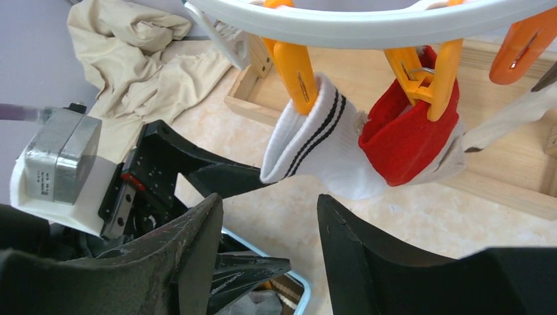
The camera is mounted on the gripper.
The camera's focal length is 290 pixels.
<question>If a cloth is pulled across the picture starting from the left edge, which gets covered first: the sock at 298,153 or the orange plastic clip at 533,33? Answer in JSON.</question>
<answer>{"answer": "the sock"}</answer>
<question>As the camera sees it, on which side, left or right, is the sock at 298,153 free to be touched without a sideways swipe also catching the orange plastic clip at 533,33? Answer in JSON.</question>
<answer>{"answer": "left"}</answer>
